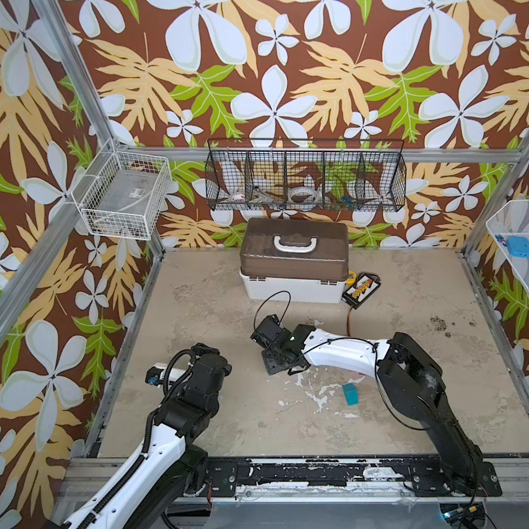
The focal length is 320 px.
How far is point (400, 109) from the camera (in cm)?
86.3
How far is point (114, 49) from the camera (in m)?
0.759
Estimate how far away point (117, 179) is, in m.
0.915
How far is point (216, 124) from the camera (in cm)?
89.2
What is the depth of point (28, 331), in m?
0.654
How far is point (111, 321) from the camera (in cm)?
97.0
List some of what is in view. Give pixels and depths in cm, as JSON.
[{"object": "white box with brown lid", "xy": [281, 259], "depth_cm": 90.8}, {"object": "black battery pack", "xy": [366, 284], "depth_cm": 110.7}, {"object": "teal rectangular block", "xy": [351, 393], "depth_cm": 87.8}, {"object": "blue device in basket", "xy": [518, 246], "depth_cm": 87.4}, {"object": "black wire basket", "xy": [248, 173], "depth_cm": 98.0}, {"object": "black base rail", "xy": [389, 476], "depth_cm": 76.6}]
